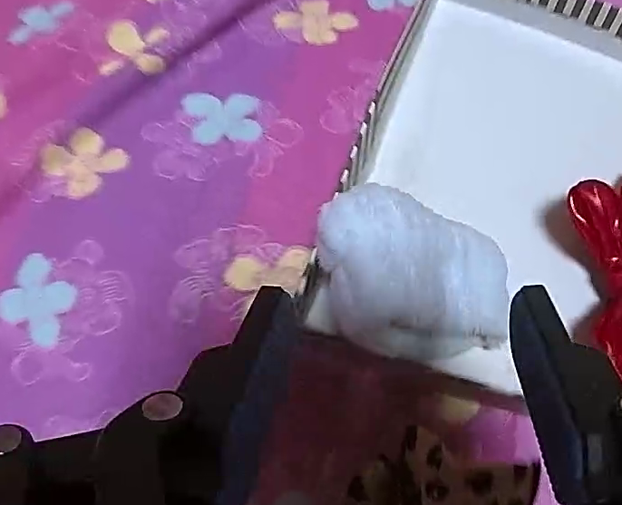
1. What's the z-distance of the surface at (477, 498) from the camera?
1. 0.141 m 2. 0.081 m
1.
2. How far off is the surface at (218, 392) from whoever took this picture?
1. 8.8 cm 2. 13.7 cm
1.
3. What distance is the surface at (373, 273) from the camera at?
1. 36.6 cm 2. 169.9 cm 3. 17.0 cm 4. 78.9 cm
3.
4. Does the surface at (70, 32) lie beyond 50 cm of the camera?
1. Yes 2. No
2.
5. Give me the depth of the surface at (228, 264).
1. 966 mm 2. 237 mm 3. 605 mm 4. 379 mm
2.
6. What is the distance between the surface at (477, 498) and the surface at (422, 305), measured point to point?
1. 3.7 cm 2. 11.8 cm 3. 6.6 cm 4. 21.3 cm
3.
